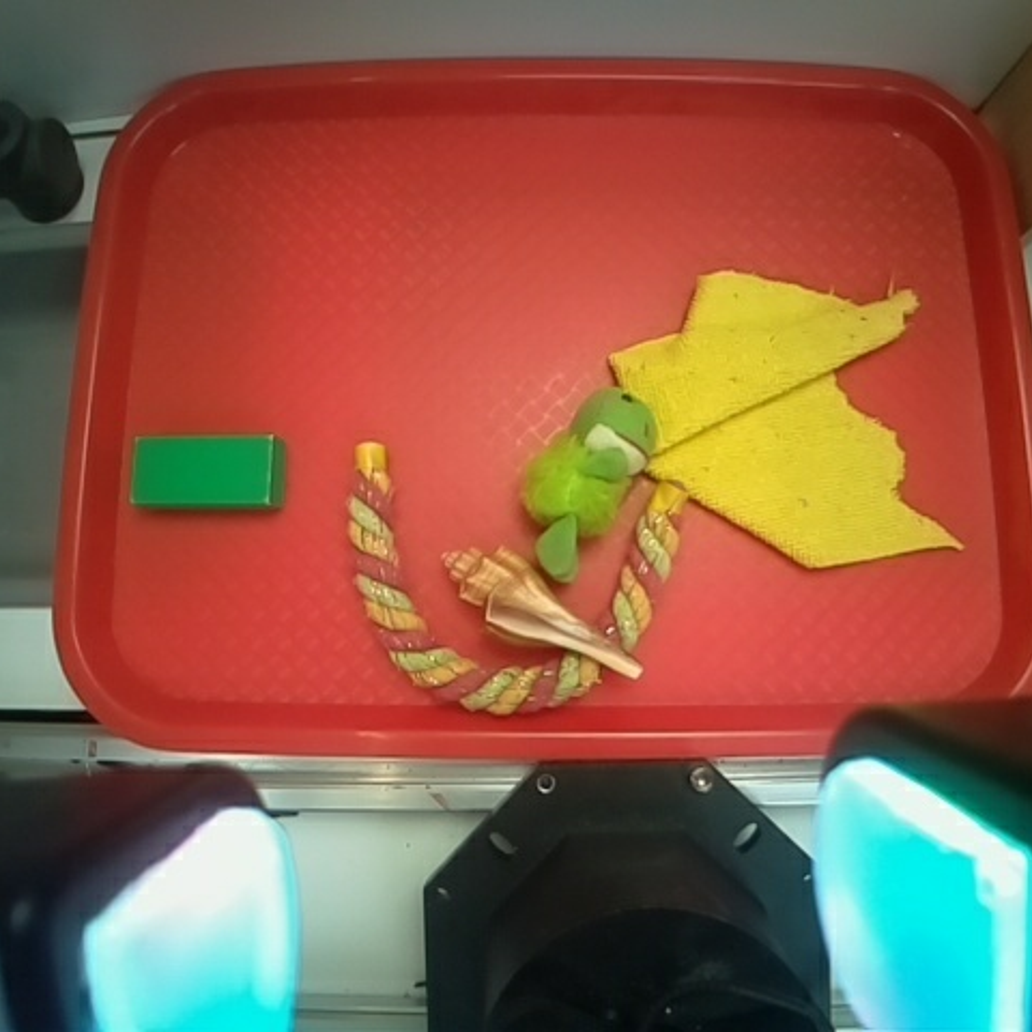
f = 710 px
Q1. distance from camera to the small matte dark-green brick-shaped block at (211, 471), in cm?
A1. Around 28.7 centimetres.

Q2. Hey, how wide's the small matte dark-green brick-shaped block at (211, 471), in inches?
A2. 1.2 inches

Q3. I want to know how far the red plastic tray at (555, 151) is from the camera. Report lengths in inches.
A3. Maybe 12.3 inches.

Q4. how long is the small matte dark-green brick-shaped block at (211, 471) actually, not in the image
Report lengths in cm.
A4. About 6.4 centimetres.

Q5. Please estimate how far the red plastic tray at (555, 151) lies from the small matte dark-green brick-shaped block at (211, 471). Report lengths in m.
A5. Somewhere around 0.204 metres.

